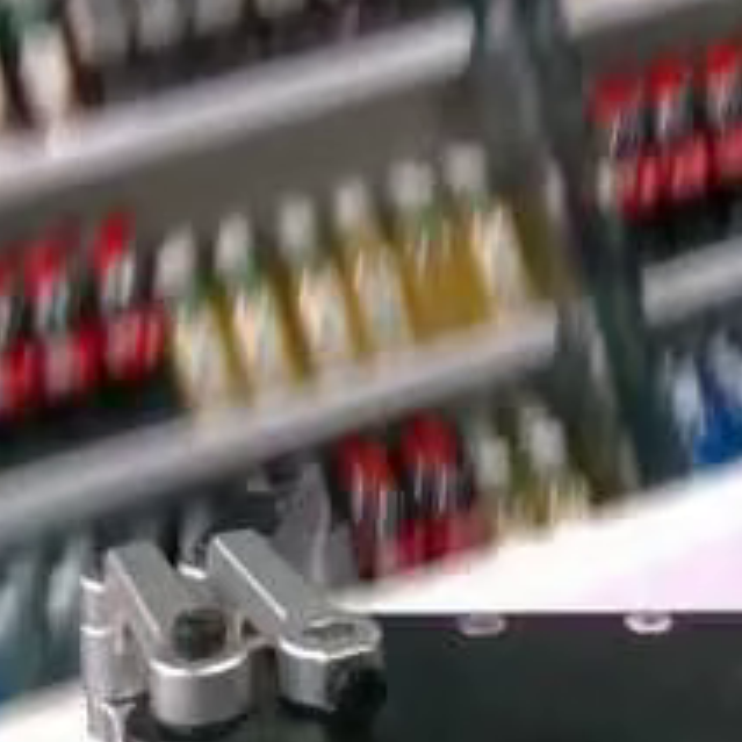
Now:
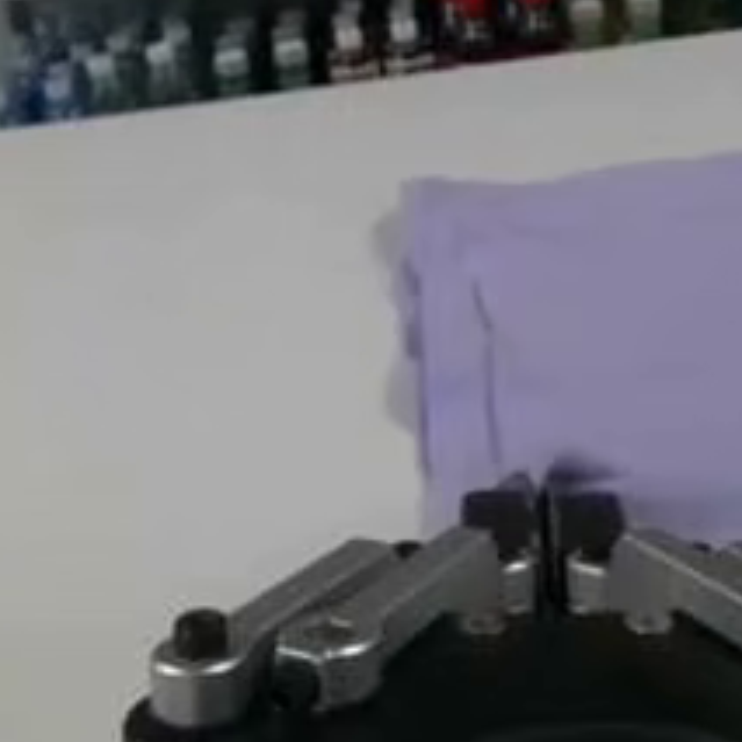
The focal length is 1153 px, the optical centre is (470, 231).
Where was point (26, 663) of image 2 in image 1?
out of view
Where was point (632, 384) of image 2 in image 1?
out of view
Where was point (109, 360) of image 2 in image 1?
out of view
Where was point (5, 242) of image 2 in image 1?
out of view
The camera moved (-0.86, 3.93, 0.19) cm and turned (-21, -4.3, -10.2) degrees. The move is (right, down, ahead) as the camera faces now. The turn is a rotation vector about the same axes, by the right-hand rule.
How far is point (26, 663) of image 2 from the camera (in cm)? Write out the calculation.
Match in image 1: out of view, so can't triangulate
Depth ≈ 26.5 cm
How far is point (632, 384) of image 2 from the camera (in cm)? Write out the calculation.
Match in image 1: out of view, so can't triangulate
Depth ≈ 32.8 cm
